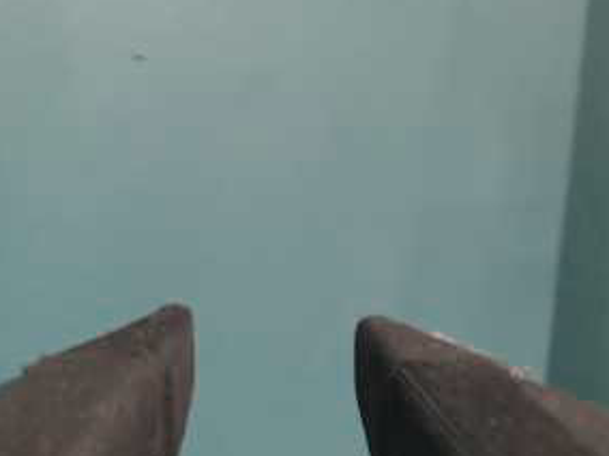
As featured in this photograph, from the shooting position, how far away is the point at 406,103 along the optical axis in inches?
13.13

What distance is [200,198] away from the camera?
1.024 ft

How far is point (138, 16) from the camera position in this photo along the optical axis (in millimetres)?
333

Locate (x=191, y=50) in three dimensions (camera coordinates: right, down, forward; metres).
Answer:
(-0.027, -0.043, 0.331)

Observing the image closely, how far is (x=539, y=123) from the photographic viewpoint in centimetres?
33.7

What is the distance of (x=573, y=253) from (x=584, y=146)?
30mm

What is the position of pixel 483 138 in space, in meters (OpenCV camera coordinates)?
(0.043, -0.022, 0.333)

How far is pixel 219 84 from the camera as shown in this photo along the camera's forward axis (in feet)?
1.075

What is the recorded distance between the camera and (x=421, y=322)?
12.08 inches

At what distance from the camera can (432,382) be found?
11.5 centimetres

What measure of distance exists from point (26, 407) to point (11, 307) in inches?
7.66

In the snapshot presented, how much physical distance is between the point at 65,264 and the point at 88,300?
0.010 metres

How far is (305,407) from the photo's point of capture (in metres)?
0.292

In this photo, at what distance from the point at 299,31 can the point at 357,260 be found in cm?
6.4

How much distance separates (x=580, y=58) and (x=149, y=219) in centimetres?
11.9

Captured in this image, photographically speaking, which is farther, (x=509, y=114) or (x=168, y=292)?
(x=509, y=114)

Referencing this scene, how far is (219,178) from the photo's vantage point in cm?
31.5

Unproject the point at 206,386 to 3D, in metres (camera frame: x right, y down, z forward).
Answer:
(-0.021, 0.034, 0.291)

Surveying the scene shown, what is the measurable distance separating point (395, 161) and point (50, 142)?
8.1 centimetres
